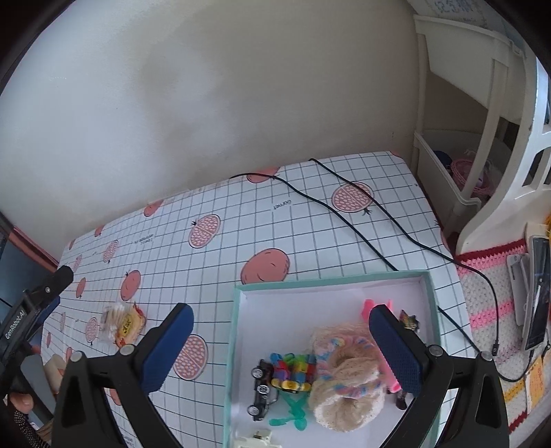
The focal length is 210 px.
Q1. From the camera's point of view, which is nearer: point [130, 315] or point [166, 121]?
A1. point [130, 315]

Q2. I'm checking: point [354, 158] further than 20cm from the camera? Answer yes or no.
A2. Yes.

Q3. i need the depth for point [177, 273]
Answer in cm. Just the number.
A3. 32.5

